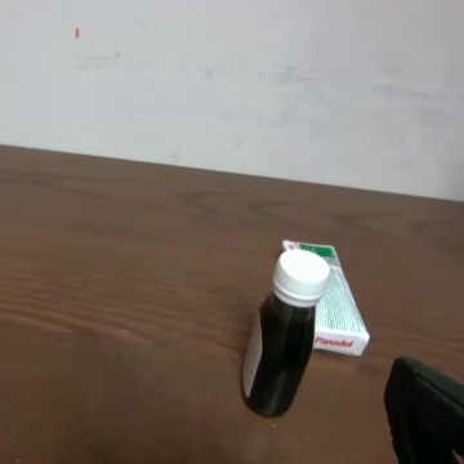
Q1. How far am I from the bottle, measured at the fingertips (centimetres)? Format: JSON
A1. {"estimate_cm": 16.7}

